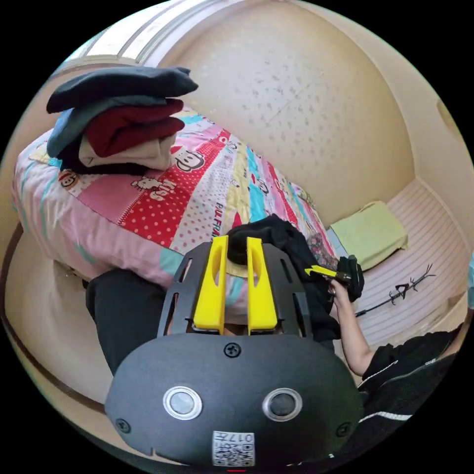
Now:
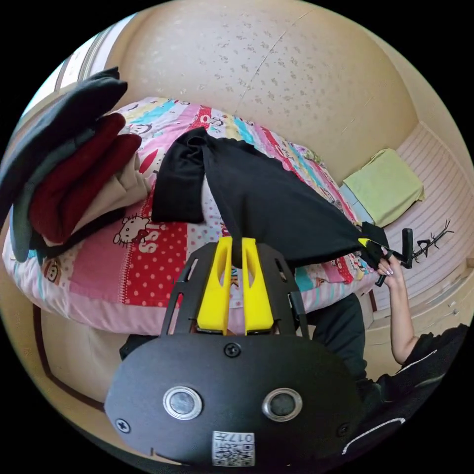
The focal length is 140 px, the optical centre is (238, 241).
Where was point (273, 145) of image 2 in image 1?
[273, 178]
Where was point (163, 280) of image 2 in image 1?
[160, 221]
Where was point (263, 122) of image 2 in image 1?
[270, 158]
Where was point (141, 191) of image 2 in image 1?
[166, 163]
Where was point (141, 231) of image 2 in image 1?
[154, 187]
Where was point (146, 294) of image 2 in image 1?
[141, 225]
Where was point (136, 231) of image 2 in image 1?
[151, 185]
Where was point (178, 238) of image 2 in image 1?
[181, 201]
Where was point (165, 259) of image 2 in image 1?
[167, 208]
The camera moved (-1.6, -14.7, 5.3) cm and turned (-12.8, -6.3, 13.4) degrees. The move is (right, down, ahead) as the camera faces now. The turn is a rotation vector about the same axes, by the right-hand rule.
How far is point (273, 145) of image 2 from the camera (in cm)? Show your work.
Same point in image 1: (273, 178)
Lens distortion: too large to triangulate
Depth by eye: about 108.4 cm
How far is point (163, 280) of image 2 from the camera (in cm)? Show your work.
Same point in image 1: (160, 221)
Lens distortion: too large to triangulate
Depth by eye: about 24.0 cm
